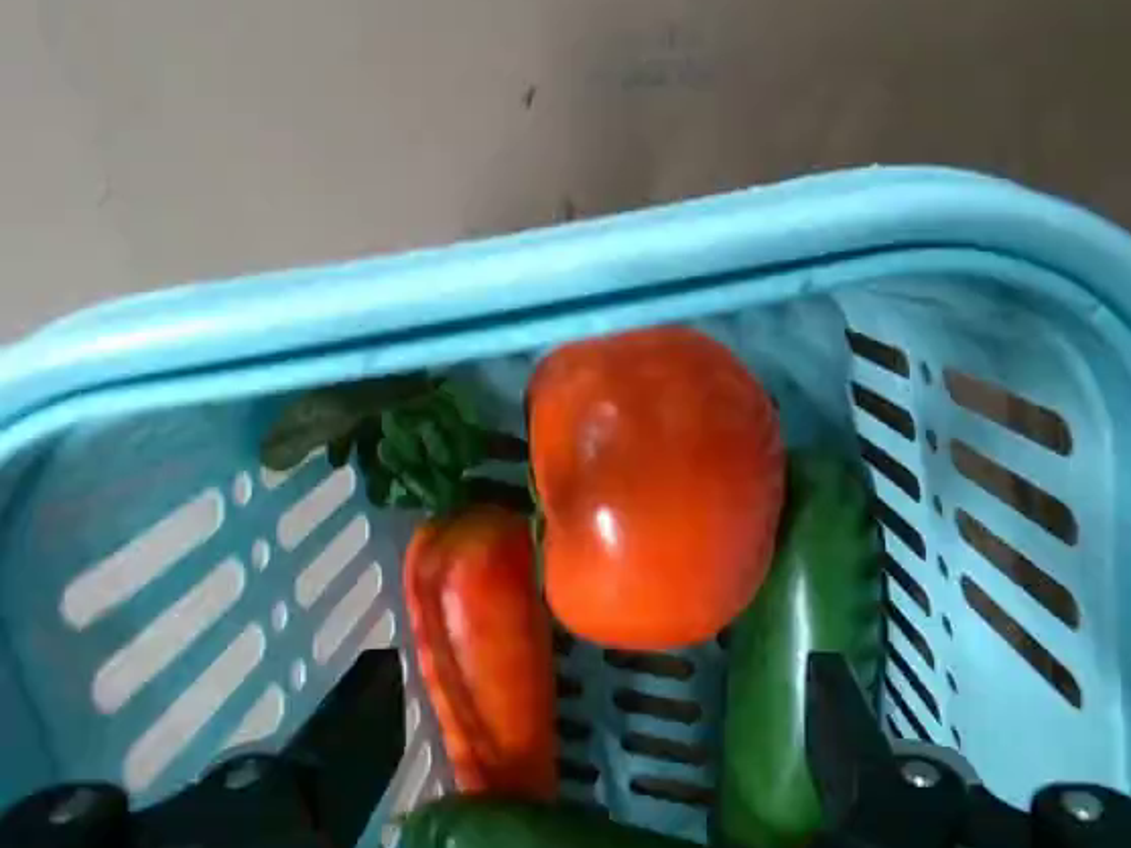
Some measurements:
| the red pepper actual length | 9.1 cm |
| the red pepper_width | 4.1 cm |
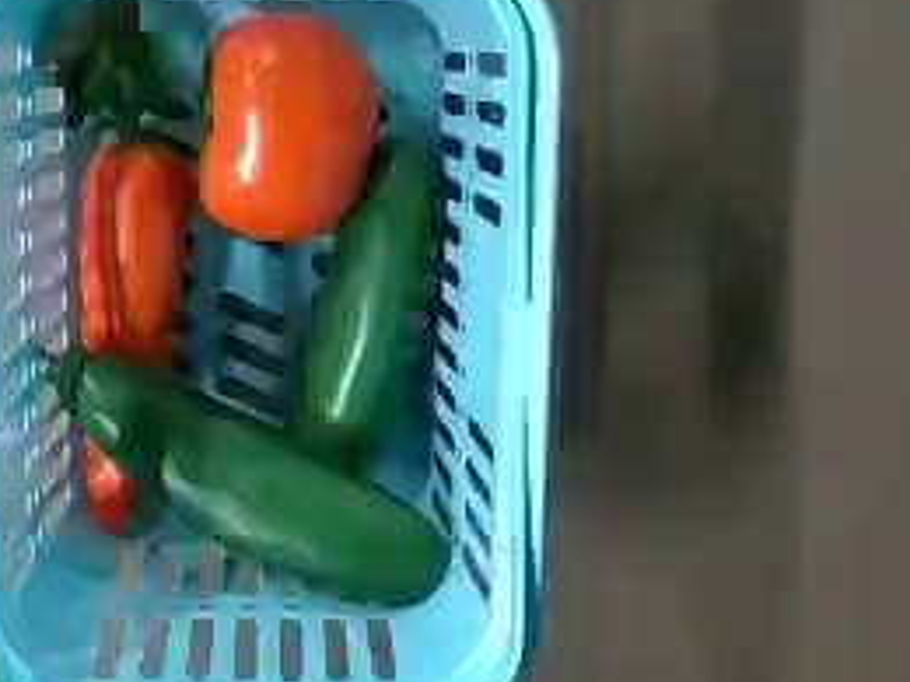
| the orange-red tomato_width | 6.6 cm |
